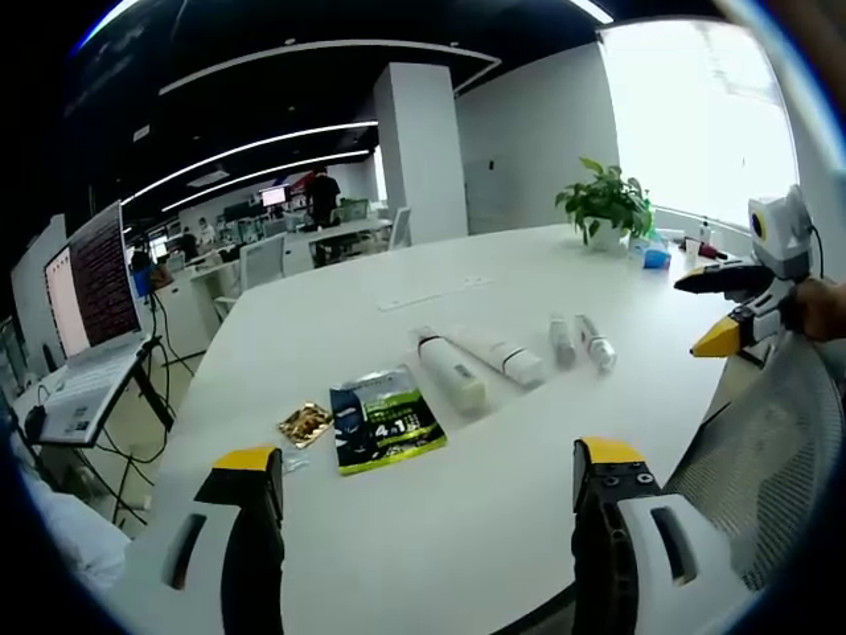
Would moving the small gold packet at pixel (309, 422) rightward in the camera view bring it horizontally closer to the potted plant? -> yes
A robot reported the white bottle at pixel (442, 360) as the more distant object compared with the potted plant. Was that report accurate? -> no
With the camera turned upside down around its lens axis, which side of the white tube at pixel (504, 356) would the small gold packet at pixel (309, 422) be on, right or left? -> right
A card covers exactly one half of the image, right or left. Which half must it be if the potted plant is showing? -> left
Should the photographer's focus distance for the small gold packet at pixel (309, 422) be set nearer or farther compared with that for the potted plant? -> nearer
